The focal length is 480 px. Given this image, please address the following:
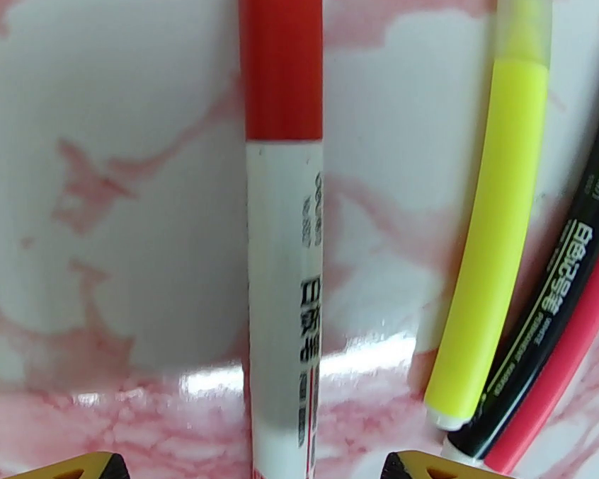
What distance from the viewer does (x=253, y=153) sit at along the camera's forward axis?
0.302 ft

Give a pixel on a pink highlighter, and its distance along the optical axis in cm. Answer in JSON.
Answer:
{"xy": [584, 328], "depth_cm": 12.5}

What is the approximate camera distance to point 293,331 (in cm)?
9.9

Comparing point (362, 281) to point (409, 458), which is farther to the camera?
point (362, 281)

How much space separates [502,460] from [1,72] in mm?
176

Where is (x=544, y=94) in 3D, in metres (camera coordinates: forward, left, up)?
(0.102, -0.061, 0.035)

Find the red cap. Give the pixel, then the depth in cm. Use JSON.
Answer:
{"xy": [280, 45], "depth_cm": 8.5}

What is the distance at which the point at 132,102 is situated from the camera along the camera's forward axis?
94mm

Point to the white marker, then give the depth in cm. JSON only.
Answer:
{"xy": [284, 300], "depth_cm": 9.7}

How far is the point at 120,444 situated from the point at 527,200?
0.401 ft

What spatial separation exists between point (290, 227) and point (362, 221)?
25mm

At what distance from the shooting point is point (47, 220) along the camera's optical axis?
0.095 m

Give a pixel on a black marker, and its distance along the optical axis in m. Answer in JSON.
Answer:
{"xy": [578, 279], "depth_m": 0.117}

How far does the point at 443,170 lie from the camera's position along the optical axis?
114 mm

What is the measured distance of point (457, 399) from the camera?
4.65 inches

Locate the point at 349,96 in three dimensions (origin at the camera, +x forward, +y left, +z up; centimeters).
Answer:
(10.4, -1.2, 3.2)

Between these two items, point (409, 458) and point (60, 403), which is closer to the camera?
point (409, 458)

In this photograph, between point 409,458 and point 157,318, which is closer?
point 409,458

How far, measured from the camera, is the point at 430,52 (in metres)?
0.106

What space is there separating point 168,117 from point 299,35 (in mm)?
33

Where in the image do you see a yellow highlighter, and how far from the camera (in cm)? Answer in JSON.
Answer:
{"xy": [499, 215], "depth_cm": 10.9}

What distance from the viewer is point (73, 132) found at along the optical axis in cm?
9.2
